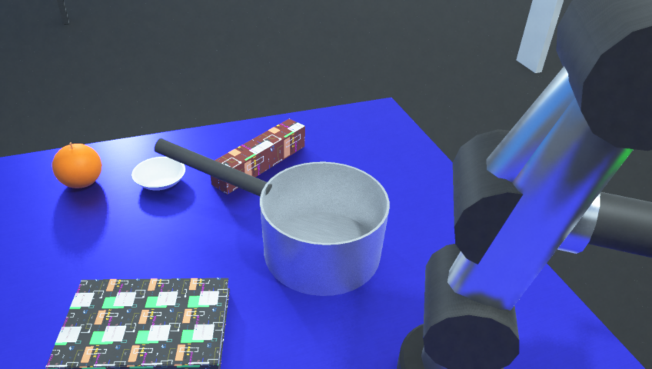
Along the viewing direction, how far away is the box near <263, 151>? approx. 88.3 cm
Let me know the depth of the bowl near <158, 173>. approx. 88.8 cm
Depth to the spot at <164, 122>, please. approx. 243.6 cm
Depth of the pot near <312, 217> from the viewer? approx. 81.6 cm
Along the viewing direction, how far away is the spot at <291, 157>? approx. 94.4 cm
